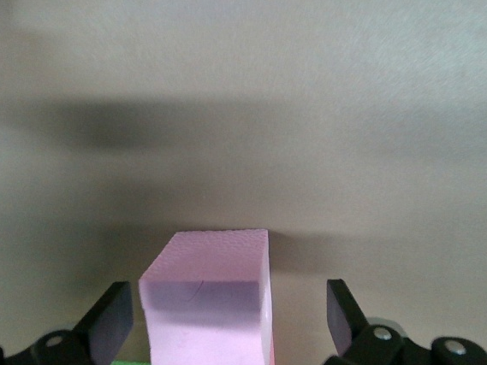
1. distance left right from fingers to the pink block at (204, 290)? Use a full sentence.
Laterally, the pink block at (204, 290) lies away from the gripper tips by 0.011 m left.
